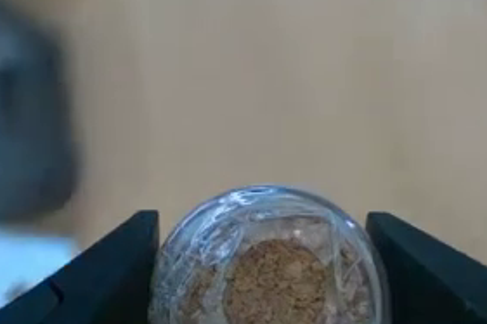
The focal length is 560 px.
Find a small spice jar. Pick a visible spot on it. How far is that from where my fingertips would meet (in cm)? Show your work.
Where the fingertips would meet: pixel (259, 237), depth ≈ 11.0 cm
Small spice jar: pixel (269, 309), depth ≈ 8.4 cm
Forward = object depth − fingertip depth = 8.4 − 11.0 = -2.6 cm
Right of the fingertips ≈ -0.1 cm
Down from the fingertips ≈ 0.6 cm
Straight-line distance = √(forward² + right² + down²) = √((-2.6)² + (-0.1)² + 0.6²) = 2.7 cm
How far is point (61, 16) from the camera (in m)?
0.37
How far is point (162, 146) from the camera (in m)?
0.32
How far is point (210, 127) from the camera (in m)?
0.31
